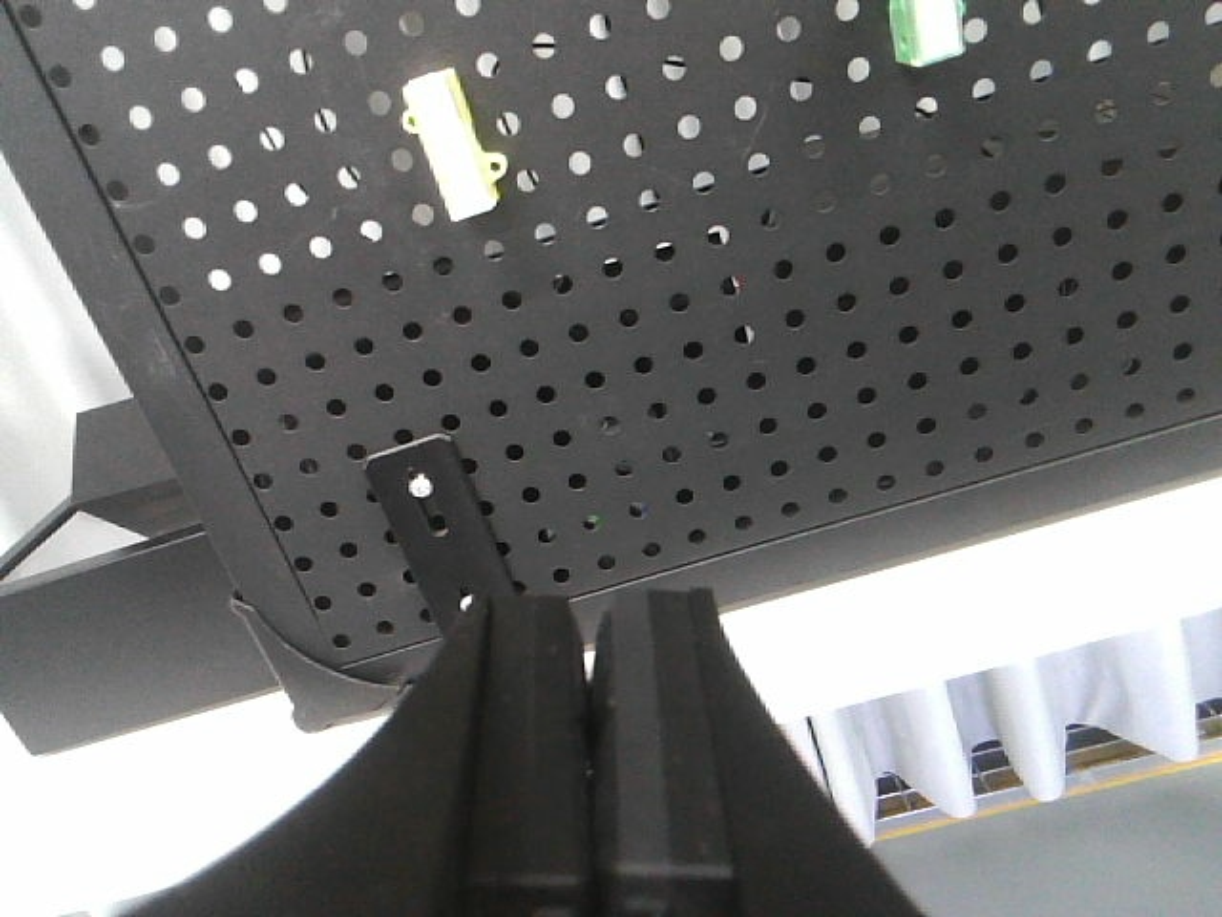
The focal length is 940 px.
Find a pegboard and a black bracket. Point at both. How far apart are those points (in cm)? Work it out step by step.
Pegboard: at (791, 285), depth ~ 27.5 cm
Black bracket: at (426, 495), depth ~ 29.7 cm
Offset in the image plane ~ 12.7 cm
Depth offset = 29.7 - 27.5 = 2.2 cm
Total distance = sqrt(offset in the image plane**2 + depth offset**2) = sqrt(12.7**2 + 2.2**2) = 12.9 cm
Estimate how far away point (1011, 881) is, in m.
1.097
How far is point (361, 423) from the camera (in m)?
0.290
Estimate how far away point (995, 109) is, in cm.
25.8
